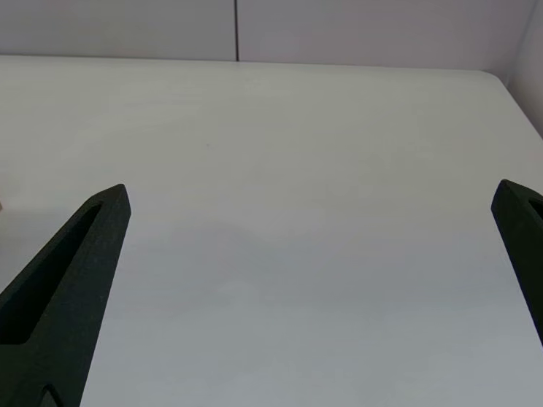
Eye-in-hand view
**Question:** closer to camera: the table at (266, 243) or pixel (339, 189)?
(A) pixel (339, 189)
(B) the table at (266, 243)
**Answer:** B

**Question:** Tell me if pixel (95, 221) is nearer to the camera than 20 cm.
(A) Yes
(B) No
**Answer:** A

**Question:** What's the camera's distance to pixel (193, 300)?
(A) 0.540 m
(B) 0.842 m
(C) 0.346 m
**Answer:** C

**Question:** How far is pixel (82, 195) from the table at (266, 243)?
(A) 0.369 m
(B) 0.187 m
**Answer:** B

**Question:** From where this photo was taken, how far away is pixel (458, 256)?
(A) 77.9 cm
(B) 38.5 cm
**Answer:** B

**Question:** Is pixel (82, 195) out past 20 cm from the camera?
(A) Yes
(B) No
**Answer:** A

